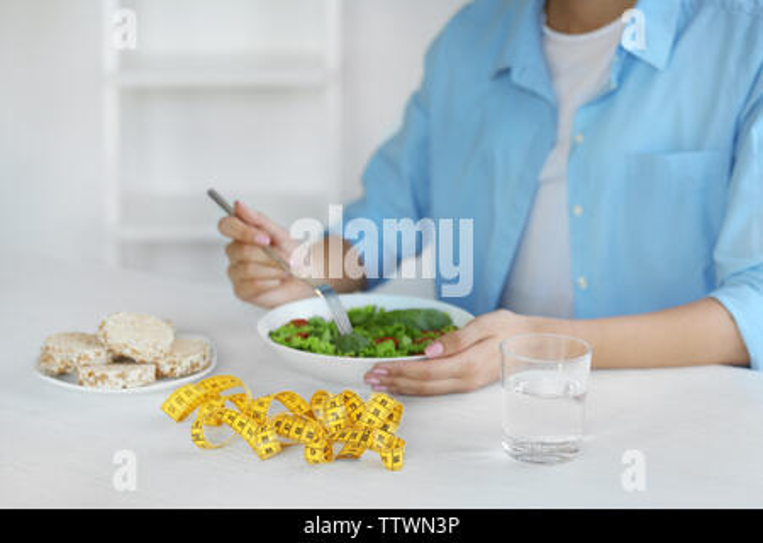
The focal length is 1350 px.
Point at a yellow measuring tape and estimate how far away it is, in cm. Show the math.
Position in the image: (295, 421)
Edge pixels: (161, 404), (404, 442)
Apparent size = √((404 − 161)² + (442 − 404)²) = 246 px
True size ≈ 18.9 cm
Depth = focal length × true size ÷ apparent size = 1350 × 18.9 ÷ 246 = 103.7 cm
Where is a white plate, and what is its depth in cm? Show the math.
Position in the image: (343, 363)
Edge pixels: (270, 347), (473, 316)
Apparent size = √((473 − 270)² + (347 − 316)²) = 205 px
True size ≈ 17.5 cm
Depth = focal length × true size ÷ apparent size = 1350 × 17.5 ÷ 205 = 115.2 cm
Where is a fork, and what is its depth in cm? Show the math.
Position in the image: (309, 282)
Edge pixels: (207, 190), (351, 326)
Apparent size = √((351 − 207)² + (326 − 190)²) = 198 px
True size ≈ 18.4 cm
Depth = focal length × true size ÷ apparent size = 1350 × 18.4 ÷ 198 = 125.5 cm
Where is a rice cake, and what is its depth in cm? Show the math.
Position in the image: (116, 375)
Edge pixels: (77, 377), (155, 374)
Apparent size = √((155 − 77)² + (377 − 374)²) = 78 px
True size ≈ 6.6 cm
Depth = focal length × true size ÷ apparent size = 1350 × 6.6 ÷ 78 = 114.2 cm
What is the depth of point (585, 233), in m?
1.453
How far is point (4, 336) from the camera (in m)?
1.294
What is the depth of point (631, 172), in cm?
141.4
